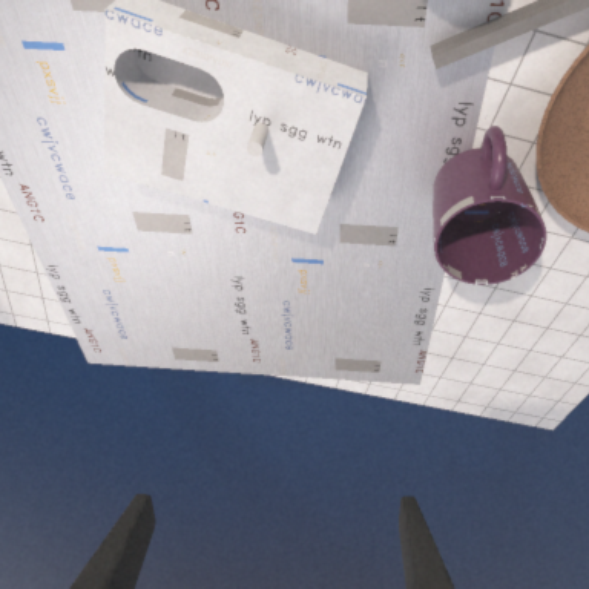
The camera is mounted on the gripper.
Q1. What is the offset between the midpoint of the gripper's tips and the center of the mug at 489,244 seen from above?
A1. 6.7 in

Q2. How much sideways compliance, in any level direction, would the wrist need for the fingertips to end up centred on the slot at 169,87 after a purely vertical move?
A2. 5.0 in

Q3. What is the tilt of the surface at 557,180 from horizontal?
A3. 35 degrees

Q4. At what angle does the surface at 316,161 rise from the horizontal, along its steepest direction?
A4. 0 degrees

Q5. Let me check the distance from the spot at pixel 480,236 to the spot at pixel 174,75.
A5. 11.5 in

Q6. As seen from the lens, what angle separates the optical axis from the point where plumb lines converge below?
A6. 45 degrees

